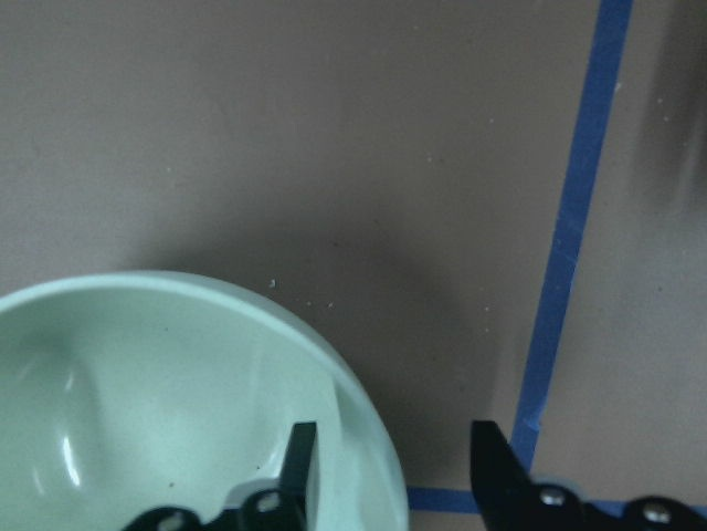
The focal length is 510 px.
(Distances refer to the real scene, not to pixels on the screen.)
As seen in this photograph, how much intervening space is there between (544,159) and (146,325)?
0.456 ft

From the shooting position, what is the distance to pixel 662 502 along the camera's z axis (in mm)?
103

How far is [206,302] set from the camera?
165 millimetres

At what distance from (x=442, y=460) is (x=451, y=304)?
6.1cm

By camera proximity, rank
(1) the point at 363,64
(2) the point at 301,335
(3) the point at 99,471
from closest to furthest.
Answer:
(2) the point at 301,335, (1) the point at 363,64, (3) the point at 99,471

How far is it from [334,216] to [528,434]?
0.107 m

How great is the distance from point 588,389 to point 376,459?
9.5cm

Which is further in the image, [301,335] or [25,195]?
[25,195]

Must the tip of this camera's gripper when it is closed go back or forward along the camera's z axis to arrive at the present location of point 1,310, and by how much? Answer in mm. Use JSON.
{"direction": "back", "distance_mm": 44}

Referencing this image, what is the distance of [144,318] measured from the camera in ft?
0.541

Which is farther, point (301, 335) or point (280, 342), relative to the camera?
point (280, 342)

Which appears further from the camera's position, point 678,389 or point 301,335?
point 678,389

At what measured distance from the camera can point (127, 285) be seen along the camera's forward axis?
0.116 metres

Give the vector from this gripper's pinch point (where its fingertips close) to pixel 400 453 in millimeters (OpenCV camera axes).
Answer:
(5, 12, 30)

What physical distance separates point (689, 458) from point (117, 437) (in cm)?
21.1

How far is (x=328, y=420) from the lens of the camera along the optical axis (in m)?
0.168

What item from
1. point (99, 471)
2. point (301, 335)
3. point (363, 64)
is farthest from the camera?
point (99, 471)

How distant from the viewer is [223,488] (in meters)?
0.186

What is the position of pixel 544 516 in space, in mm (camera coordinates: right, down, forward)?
(38, 51, 104)

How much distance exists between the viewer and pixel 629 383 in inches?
7.25

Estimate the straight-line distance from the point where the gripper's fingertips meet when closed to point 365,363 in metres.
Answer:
0.032

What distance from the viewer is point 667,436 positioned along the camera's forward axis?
0.190 metres

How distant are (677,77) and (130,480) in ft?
0.747

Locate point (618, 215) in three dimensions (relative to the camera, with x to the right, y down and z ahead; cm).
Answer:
(8.6, -1.7, 16.9)

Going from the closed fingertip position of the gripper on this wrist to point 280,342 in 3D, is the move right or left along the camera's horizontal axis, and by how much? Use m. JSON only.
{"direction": "left", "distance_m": 0.037}

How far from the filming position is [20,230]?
168mm

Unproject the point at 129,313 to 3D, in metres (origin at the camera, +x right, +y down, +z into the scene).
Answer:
(-0.071, 0.015, 0.161)
